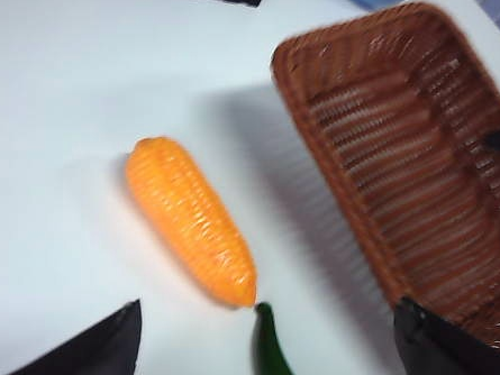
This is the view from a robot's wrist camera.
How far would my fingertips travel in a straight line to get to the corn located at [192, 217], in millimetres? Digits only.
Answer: 210
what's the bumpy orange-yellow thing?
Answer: it's an ear of corn, probably a toy one.
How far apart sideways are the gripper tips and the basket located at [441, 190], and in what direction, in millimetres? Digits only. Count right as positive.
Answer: 157
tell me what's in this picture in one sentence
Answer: an orange-yellow ear of corn lies on a white surface next to a brown woven basket, with part of a dark green object and dark gripper tips at the bottom edge.
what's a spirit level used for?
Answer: it's used to check whether a surface is perfectly horizontal or vertical.
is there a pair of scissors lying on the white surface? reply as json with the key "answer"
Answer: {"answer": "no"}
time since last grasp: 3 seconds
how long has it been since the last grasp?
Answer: it's been 3 seconds since the last grasp.
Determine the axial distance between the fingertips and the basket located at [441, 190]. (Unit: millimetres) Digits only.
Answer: 331
